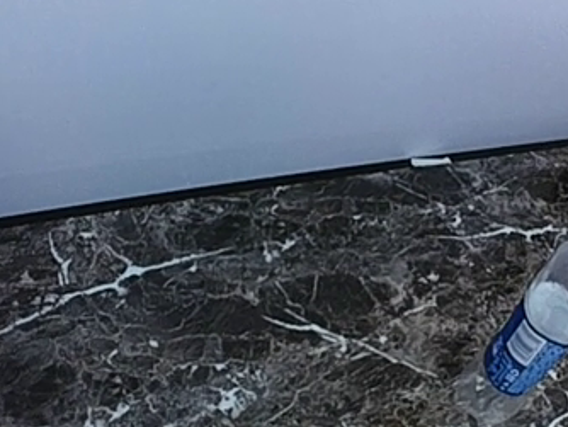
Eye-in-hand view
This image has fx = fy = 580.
[request] Estimate the distance that separates the surface at column 50, row 387 and the surface at column 385, row 89. Report lengths in centimeters.
[reply] 49.2 cm
[request] Report the point-to-point distance between the surface at column 232, row 417 and the surface at column 391, row 157. Report lengths in centimeters.
[reply] 44.3 cm
[request] Tell me the distance between the camera and the surface at column 232, row 417. Report lengths in centimeters.
[reply] 45.4 cm
[request] Distance of the surface at column 340, row 381 from the lens (centimeters)?
[reply] 49.6 cm
[request] Is it the surface at column 50, row 387 or the surface at column 385, row 89 that's closer to the camera?
[reply] the surface at column 50, row 387
[request] Find the distance between the surface at column 313, row 176 and the camera. Report lengths in centimeters.
[reply] 69.9 cm
[request] What distance separates the surface at column 391, row 157 from the camera (centimeters)?
[reply] 77.5 cm
[request] Please report the distance between the lens and the surface at column 373, row 143. Report lengths in centimeters.
[reply] 74.3 cm
